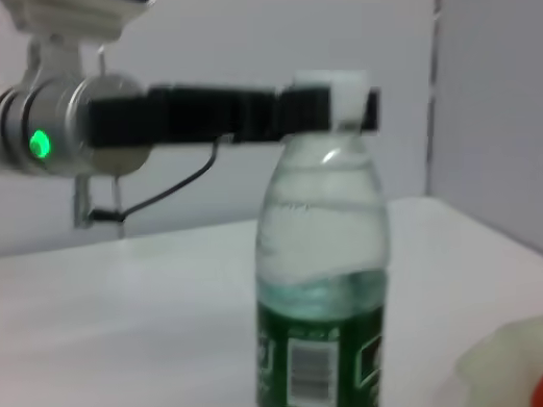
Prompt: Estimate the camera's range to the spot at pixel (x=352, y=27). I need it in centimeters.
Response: I'd say 76.4 centimeters.

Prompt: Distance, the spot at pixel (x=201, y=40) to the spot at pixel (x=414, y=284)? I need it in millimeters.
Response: Looks like 366 millimeters.

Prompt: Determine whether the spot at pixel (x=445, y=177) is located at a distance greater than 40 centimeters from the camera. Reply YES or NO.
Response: YES.

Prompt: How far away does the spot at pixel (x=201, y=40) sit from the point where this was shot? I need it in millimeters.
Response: Estimated at 730 millimeters.

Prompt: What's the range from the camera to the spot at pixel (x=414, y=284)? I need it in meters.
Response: Roughly 0.608 meters from the viewpoint.

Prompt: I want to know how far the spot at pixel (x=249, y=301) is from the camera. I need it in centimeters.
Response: Estimated at 59.1 centimeters.

